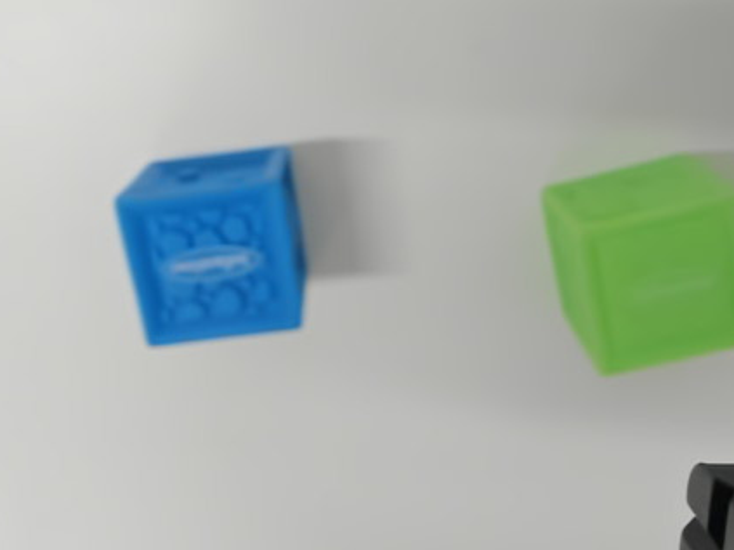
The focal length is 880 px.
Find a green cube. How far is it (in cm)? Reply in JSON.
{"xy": [648, 238], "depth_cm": 28.5}
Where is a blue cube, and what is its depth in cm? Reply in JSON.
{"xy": [212, 238], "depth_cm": 28.9}
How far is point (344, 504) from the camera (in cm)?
37.9
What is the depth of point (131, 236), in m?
0.286
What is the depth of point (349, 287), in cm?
34.7
